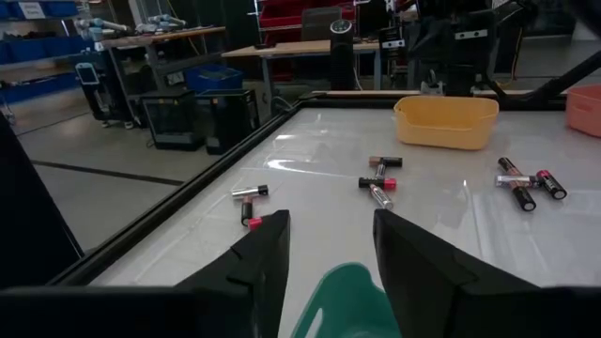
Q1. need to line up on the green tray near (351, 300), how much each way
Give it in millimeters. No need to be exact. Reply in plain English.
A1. Correction is 26mm right and 110mm down.

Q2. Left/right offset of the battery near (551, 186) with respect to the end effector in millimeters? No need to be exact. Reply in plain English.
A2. For the battery near (551, 186): 281mm right.

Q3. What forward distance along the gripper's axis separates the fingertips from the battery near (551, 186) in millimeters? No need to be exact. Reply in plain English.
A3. It's 230mm.

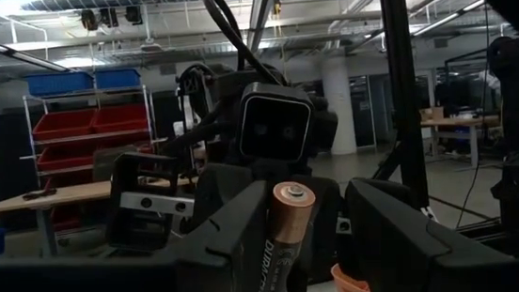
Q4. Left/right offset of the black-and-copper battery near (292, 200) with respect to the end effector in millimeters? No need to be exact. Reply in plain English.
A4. For the black-and-copper battery near (292, 200): 5mm left.

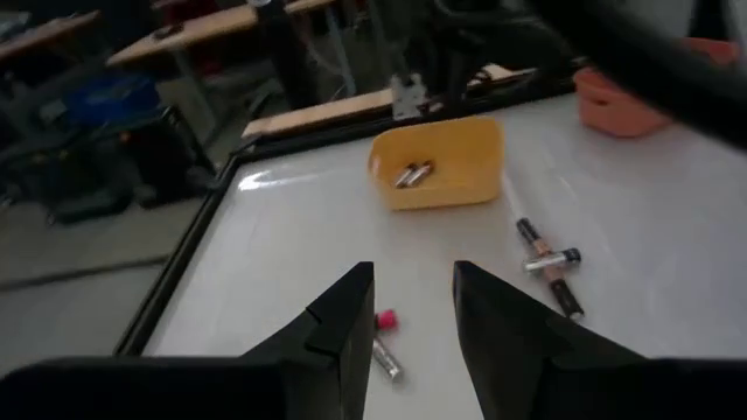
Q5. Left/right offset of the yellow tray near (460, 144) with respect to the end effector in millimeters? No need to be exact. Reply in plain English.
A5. For the yellow tray near (460, 144): 94mm right.

